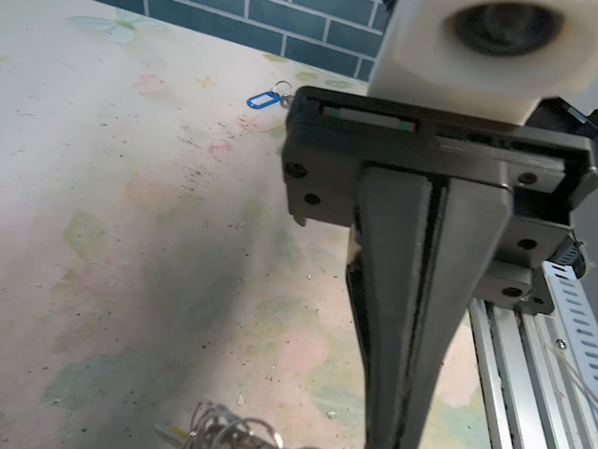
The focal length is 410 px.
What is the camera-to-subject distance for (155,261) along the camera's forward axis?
0.341 meters

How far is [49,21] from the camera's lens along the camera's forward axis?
1.788 feet

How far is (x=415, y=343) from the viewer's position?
0.112m

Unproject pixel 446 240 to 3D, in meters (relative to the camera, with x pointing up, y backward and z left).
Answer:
(-0.005, -0.112, -0.042)

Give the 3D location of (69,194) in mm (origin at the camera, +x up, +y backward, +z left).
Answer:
(23, -371, 193)

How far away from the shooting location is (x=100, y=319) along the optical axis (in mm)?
304

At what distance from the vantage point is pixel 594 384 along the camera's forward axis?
0.337 metres

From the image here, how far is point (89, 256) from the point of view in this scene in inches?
13.18

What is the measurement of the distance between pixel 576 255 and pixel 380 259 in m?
0.441

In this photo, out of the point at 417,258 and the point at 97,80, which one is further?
the point at 97,80

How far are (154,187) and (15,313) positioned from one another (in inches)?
5.54

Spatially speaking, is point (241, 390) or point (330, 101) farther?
point (241, 390)

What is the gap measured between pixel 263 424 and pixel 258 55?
18.56 inches

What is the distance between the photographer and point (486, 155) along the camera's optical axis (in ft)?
0.396

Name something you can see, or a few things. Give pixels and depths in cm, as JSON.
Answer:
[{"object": "blue-tagged key", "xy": [264, 100], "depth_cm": 52.2}]

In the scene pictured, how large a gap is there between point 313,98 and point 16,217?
0.312 meters

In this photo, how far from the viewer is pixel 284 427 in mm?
274

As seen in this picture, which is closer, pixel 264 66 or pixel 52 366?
pixel 52 366
